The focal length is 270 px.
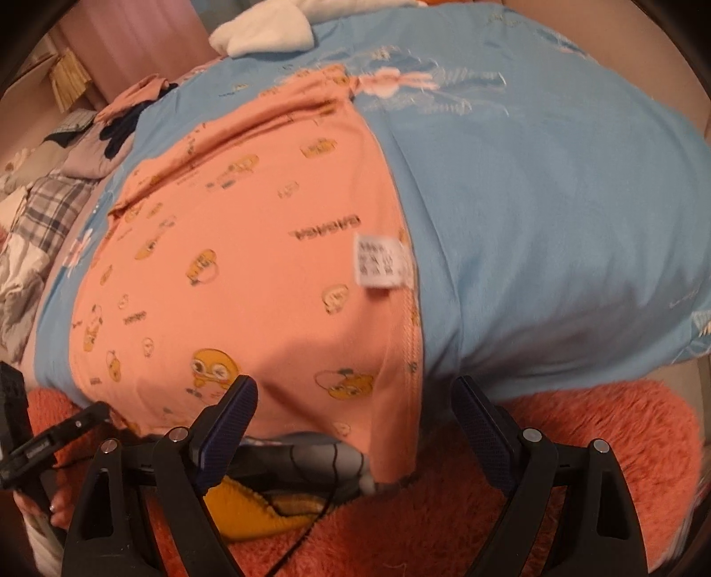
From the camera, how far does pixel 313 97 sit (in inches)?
7.80

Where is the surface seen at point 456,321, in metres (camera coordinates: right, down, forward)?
(0.041, 0.007, 0.105)

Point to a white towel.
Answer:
(266, 32)

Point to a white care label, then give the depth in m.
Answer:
[381,262], 0.102 m

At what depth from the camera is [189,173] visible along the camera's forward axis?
22.8cm

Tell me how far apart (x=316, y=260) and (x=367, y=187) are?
0.154 ft

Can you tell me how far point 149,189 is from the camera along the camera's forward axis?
0.238 meters

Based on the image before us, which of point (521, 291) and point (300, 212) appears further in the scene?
point (300, 212)

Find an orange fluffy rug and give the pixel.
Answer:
(657, 459)

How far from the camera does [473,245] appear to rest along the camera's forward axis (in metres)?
0.108

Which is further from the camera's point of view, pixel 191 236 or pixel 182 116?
pixel 182 116

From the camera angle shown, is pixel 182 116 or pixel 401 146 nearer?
pixel 401 146

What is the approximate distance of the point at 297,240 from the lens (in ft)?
0.427

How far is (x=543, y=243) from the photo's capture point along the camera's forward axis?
3.95 inches

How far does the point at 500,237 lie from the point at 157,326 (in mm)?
195

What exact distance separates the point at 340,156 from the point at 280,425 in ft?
0.544

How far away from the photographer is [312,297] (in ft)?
0.386

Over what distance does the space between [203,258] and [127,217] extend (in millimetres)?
231

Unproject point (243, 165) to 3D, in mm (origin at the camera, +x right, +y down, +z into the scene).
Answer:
(-88, -111, 184)

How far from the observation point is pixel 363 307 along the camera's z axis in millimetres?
111
